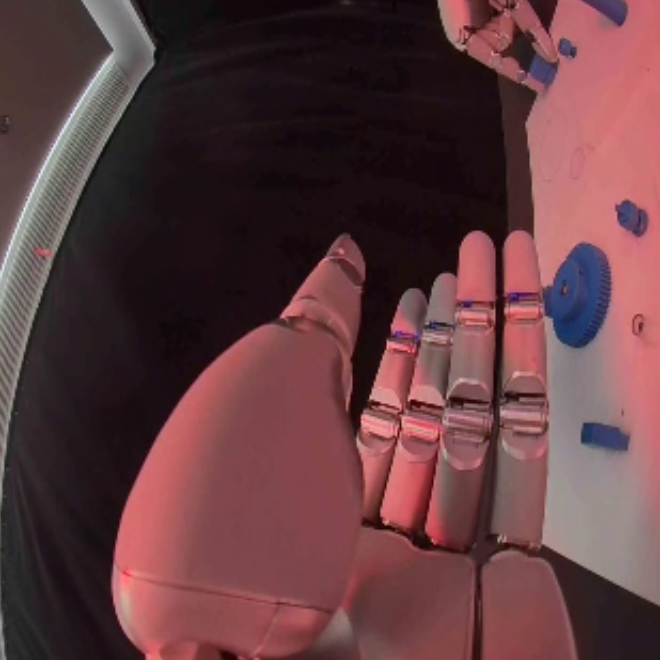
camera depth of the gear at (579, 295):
0.15 metres.
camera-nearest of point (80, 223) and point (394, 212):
Point (394, 212).
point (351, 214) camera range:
0.63 metres.
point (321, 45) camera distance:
0.81 metres.
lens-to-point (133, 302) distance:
0.69 metres.
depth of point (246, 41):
0.90 metres.
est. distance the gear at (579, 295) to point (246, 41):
1.25 metres.
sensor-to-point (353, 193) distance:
0.65 metres.
